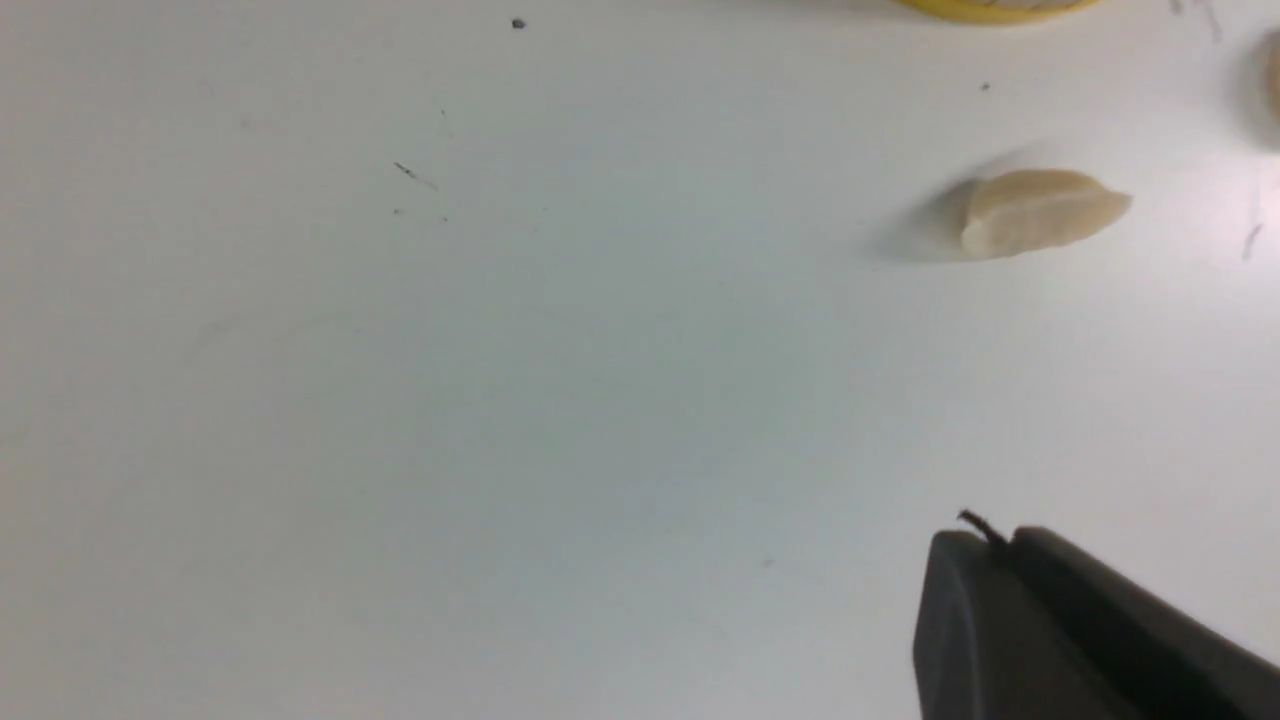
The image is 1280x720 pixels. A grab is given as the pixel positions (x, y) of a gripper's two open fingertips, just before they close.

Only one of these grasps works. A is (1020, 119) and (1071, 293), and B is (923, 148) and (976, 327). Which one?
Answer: A

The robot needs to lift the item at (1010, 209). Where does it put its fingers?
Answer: [[1038, 147], [1040, 278]]

